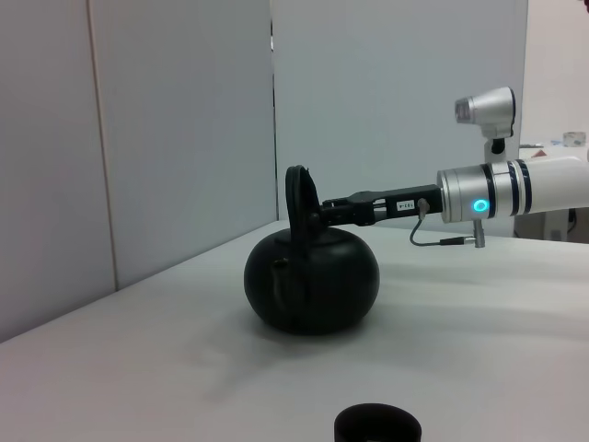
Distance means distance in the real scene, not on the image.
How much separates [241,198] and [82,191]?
1.062ft

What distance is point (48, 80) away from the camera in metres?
0.574

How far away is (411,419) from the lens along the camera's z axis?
1.134ft

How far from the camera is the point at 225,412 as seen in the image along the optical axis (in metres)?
0.410

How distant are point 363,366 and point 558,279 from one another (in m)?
0.317

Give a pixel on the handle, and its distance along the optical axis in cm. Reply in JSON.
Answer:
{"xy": [297, 194], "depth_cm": 50.5}

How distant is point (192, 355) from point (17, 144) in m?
0.268

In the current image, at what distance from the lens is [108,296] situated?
0.665 metres

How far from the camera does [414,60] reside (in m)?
0.864

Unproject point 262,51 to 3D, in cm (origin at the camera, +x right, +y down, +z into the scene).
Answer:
(-4.2, -28.6, 93.6)

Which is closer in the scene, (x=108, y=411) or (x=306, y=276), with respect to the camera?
(x=108, y=411)

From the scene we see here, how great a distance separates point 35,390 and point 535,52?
2.319m

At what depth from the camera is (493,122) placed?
529 millimetres

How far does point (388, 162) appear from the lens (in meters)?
0.916

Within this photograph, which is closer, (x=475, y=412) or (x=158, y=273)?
(x=475, y=412)

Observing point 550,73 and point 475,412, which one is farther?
point 550,73

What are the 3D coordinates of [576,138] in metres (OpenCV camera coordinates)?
(1.149, -0.337, 2.258)

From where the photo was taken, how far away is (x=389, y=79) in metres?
0.887
